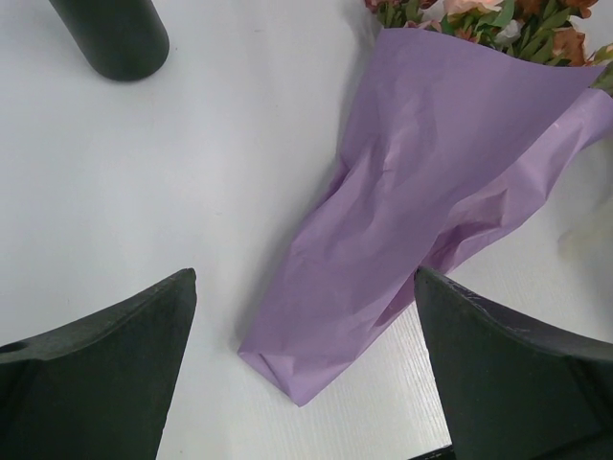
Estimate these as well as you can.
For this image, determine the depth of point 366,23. 49.5 cm
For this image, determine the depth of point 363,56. 48.0 cm
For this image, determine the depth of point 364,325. 30.5 cm
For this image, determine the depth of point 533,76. 31.4 cm
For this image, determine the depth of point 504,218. 36.1 cm
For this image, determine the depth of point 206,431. 35.0 cm
